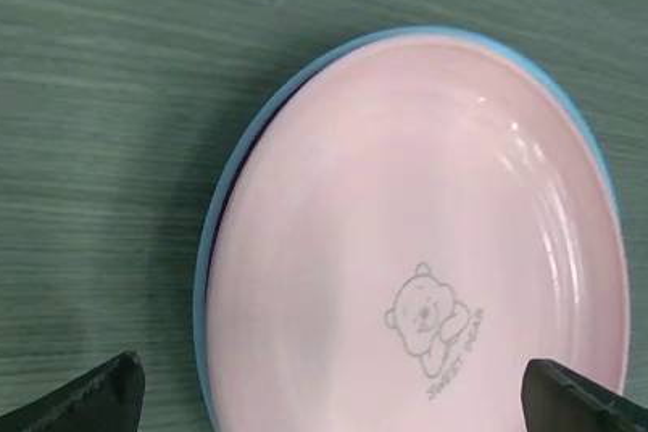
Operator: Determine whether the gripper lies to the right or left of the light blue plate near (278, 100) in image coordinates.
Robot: Right
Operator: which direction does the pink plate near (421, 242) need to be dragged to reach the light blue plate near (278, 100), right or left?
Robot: Left
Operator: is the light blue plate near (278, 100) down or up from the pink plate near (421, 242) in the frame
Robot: Up
